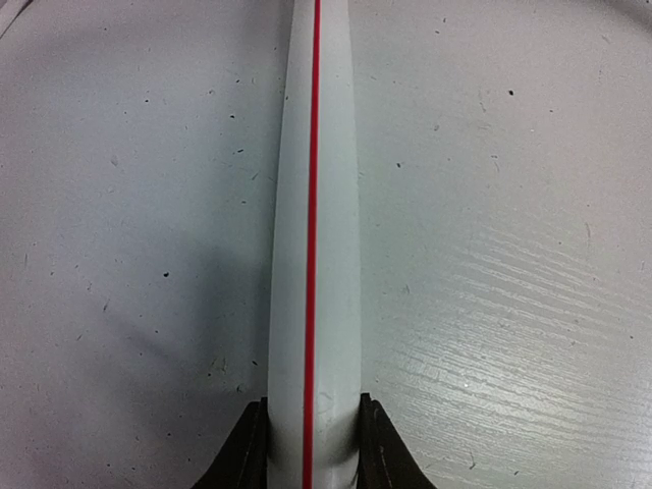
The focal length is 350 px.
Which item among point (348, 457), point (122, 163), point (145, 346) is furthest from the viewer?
point (122, 163)

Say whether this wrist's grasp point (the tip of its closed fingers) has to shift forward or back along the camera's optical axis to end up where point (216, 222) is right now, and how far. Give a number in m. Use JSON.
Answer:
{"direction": "forward", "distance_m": 0.027}

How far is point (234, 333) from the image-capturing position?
0.107 meters

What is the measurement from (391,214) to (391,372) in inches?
2.03

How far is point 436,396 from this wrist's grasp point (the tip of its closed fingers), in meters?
0.036

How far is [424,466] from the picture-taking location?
0.087m

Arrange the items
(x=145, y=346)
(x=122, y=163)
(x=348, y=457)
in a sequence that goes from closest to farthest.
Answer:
(x=348, y=457) < (x=145, y=346) < (x=122, y=163)

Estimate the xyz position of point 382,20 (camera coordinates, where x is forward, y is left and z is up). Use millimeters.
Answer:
(150, -33, 110)

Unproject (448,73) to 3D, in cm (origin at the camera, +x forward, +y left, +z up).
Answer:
(13.4, -5.8, 7.2)

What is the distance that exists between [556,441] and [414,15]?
0.646 feet

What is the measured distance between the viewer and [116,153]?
0.457 ft

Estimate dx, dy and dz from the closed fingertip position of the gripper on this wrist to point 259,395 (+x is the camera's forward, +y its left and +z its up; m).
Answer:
(0.006, 0.018, 0.003)

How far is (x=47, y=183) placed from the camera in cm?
14.1

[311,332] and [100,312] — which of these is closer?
[311,332]

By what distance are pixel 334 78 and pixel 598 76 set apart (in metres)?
0.144

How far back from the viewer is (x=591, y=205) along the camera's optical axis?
107 mm

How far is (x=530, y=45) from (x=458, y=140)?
8.5 centimetres

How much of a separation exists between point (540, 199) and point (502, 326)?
1.98 inches

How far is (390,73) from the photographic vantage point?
0.447ft

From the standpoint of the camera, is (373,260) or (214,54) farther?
(214,54)

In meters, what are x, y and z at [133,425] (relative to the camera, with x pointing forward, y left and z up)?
(0.099, 0.065, -0.066)

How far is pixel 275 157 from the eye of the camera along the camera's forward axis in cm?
12.7

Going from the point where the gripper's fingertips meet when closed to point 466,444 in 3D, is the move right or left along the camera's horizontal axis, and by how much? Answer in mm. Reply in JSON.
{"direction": "right", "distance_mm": 46}

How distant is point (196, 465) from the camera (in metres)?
0.093

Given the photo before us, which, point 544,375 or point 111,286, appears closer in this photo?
point 544,375

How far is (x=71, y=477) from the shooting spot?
0.093m

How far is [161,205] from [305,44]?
0.090 meters
